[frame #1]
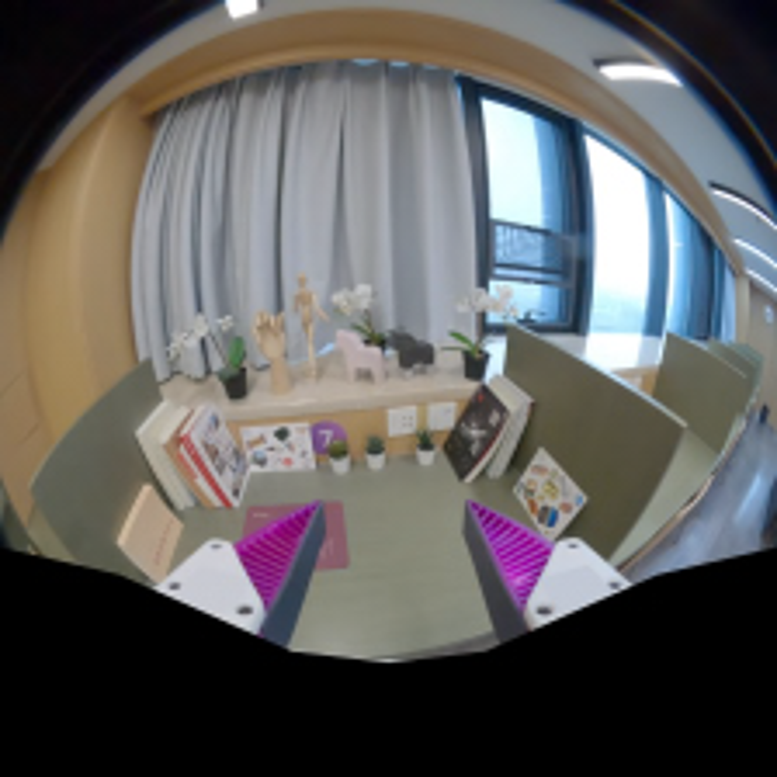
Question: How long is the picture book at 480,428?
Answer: approx. 9.8 inches

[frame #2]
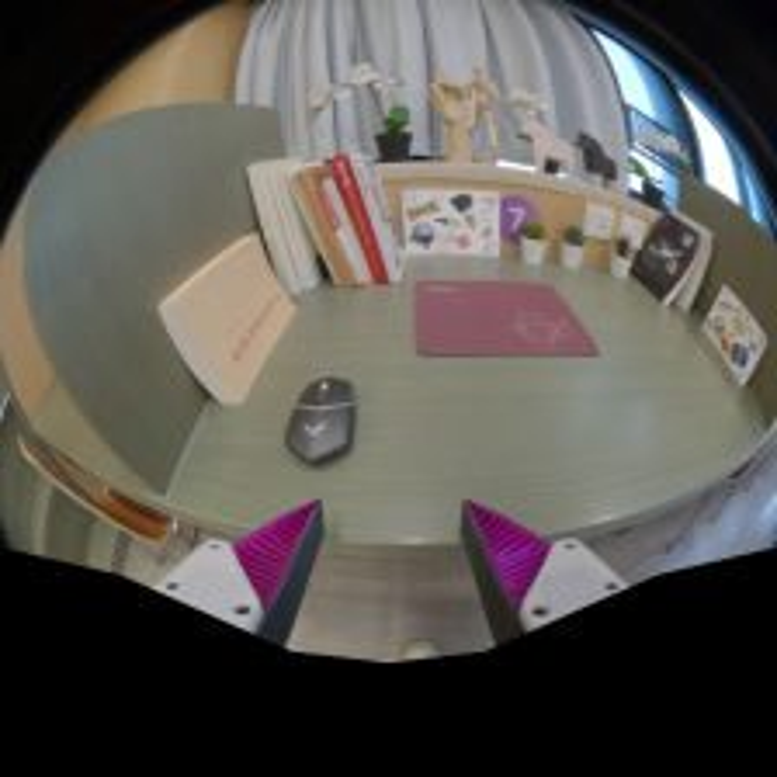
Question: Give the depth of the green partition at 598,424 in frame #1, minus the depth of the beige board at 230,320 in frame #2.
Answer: 6.6 inches

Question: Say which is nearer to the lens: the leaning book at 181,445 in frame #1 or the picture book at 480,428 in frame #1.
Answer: the leaning book

